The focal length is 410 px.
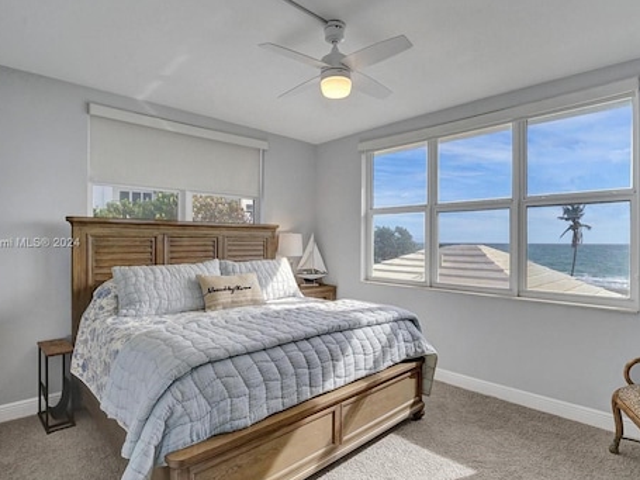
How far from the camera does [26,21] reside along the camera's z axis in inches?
98.1

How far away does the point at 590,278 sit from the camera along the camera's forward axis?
2898mm

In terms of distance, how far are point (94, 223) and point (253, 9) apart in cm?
212

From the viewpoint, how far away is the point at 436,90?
330 cm

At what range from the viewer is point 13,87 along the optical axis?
3169mm

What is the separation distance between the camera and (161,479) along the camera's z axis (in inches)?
70.6

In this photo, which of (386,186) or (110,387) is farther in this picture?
(386,186)

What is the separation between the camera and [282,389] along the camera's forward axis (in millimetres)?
2071

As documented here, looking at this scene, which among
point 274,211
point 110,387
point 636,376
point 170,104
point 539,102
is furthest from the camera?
point 274,211

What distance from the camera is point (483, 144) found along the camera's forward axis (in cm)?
358

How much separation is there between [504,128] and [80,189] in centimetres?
355

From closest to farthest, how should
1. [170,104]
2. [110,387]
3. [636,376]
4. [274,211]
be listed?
1. [110,387]
2. [636,376]
3. [170,104]
4. [274,211]

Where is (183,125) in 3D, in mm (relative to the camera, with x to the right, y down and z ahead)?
(-1265, -1072, 3968)

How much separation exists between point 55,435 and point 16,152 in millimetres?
2024

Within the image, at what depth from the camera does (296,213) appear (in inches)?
193

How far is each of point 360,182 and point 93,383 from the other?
3081 mm

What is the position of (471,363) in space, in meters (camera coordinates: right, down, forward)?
(1.35, 1.09, 3.50)

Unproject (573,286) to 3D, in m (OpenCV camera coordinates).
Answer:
(1.95, 0.36, 2.98)

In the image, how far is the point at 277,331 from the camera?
2.33 m

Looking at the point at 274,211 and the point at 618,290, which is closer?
the point at 618,290

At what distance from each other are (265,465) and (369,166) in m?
3.30

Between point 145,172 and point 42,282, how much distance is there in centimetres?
120

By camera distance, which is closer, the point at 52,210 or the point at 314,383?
the point at 314,383
